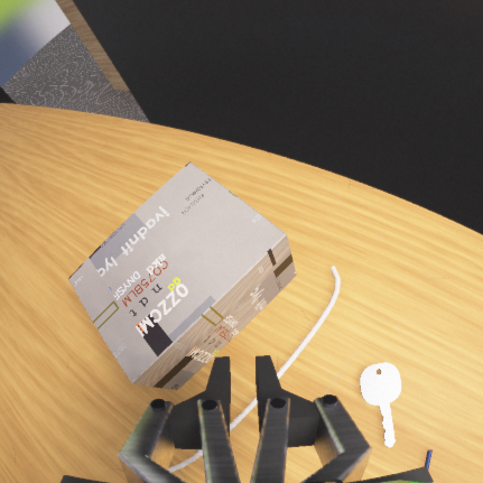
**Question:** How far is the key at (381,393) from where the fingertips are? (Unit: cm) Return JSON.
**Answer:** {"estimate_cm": 11.7}

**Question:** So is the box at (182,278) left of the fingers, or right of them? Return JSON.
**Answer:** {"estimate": "left"}

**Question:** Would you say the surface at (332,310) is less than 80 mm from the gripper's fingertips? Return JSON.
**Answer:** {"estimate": false}

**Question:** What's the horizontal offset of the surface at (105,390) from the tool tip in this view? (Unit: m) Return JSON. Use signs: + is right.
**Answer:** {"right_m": -0.106}

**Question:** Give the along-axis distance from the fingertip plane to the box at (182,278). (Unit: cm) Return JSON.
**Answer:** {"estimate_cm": 7.2}

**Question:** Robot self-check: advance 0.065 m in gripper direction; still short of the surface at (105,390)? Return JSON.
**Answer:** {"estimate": true}

